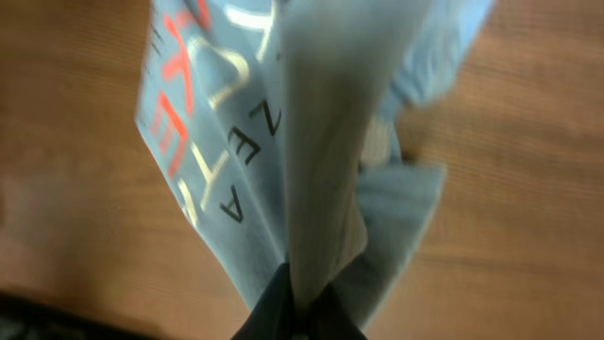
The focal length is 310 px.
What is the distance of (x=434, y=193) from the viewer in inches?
9.67

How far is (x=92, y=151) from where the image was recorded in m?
0.289

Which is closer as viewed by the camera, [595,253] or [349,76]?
[349,76]

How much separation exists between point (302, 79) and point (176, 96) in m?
0.099

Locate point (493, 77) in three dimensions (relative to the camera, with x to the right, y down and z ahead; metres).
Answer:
(0.136, -0.064, 0.214)

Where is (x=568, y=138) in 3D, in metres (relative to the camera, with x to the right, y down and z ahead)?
(0.193, -0.022, 0.217)

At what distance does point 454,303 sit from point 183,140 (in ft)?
0.896

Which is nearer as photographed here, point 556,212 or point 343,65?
point 343,65

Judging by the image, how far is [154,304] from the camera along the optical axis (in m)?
0.339

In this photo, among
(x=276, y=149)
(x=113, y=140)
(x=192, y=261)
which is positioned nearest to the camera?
(x=276, y=149)

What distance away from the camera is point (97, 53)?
10.13 inches

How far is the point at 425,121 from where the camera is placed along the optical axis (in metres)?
0.230

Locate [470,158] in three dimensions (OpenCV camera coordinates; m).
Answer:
(0.131, -0.008, 0.233)

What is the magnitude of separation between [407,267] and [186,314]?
0.788 feet

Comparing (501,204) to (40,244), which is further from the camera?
(40,244)

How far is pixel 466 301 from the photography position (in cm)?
27.1

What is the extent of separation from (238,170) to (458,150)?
16.6 centimetres

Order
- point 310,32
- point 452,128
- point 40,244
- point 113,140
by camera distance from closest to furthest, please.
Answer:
point 310,32, point 452,128, point 113,140, point 40,244

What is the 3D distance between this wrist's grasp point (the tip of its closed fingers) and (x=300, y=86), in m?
0.123

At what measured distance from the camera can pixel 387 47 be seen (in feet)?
0.599

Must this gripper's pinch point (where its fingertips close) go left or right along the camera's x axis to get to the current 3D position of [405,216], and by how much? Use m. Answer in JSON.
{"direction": "right", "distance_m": 0.086}

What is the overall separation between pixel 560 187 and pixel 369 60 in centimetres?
17.9

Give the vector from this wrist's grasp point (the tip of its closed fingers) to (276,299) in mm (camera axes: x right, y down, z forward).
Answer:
(-5, -6, -27)

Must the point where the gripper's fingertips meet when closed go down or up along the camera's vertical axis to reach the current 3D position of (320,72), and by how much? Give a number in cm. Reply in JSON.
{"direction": "up", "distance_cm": 9.3}

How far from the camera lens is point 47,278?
0.355 metres

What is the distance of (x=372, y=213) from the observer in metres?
0.241

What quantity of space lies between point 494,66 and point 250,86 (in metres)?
0.169
